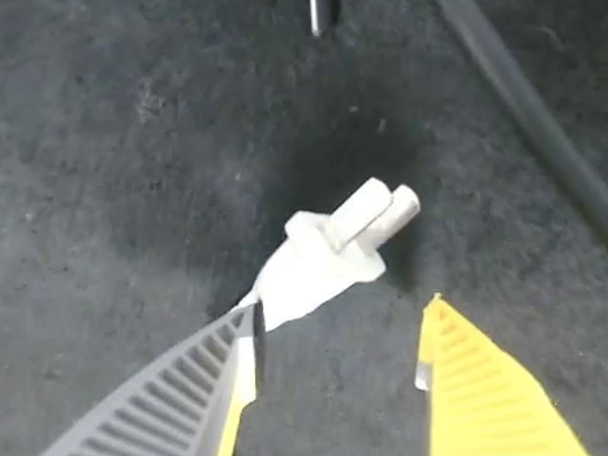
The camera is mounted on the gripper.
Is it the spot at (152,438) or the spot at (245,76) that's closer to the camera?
The spot at (152,438)

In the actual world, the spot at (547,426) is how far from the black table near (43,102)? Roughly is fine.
10 cm

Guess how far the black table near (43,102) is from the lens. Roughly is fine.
11 cm

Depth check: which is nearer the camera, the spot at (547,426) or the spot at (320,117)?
The spot at (547,426)

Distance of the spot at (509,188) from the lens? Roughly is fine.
12 cm

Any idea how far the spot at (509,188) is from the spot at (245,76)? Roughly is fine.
6 cm

